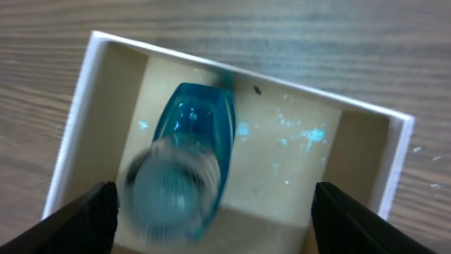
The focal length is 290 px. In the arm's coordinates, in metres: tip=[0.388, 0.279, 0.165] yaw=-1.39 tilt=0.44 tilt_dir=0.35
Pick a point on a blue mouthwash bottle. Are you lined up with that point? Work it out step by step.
Blue mouthwash bottle: pixel (172, 185)
Where the gripper would land: (226, 131)
Offset right in the image: about -0.021 m
Offset up in the image: about -0.008 m
Image right, in the arm's axes = (cos(yaw), sin(yaw)) = (cos(-1.39), sin(-1.39)) = (0.180, -0.984)
Image up, in the arm's axes = (-sin(yaw), cos(yaw)) = (0.984, 0.180)
Move = offset right * image right + offset up * image up = -0.021 * (0.180, -0.984) + (-0.008) * (0.984, 0.180) = (-0.012, 0.019) m
Goal = tip + move = (0.388, 0.279) + (-0.012, 0.019) = (0.376, 0.298) m
Distance to move = sqrt((-0.012)^2 + 0.019^2) = 0.022 m
Lined up (within 0.02 m)? 0.022 >= 0.02, so no
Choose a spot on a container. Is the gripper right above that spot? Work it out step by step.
Container: pixel (316, 136)
Where the gripper would land: (226, 131)
Offset right in the image: about 0.080 m
Offset up in the image: about -0.002 m
Image right, in the arm's axes = (cos(yaw), sin(yaw)) = (cos(-1.39), sin(-1.39)) = (0.180, -0.984)
Image up, in the arm's axes = (-sin(yaw), cos(yaw)) = (0.984, 0.180)
Move = offset right * image right + offset up * image up = 0.080 * (0.180, -0.984) + (-0.002) * (0.984, 0.180) = (0.012, -0.079) m
Goal = tip + move = (0.388, 0.279) + (0.012, -0.079) = (0.400, 0.200) m
Distance to move = sqrt(0.012^2 + (-0.079)^2) = 0.080 m
Lined up (within 0.02 m)? 0.080 >= 0.02, so no
